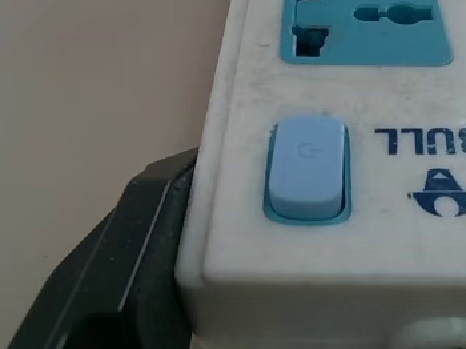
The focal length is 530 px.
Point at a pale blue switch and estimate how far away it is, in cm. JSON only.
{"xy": [308, 153], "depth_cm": 8.2}
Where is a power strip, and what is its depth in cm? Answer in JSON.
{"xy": [373, 220], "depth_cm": 7.7}
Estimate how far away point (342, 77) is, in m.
0.099
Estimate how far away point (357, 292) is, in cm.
7.2
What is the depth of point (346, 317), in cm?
7.7
